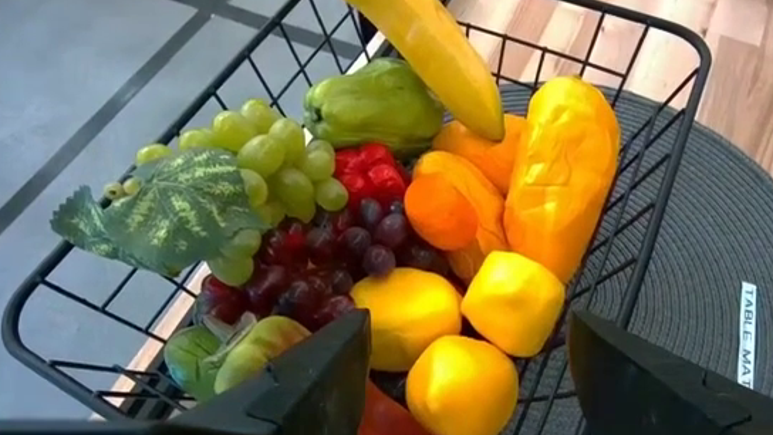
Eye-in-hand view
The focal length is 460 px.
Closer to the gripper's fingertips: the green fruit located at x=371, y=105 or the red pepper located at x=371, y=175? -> The red pepper
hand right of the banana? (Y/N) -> Y
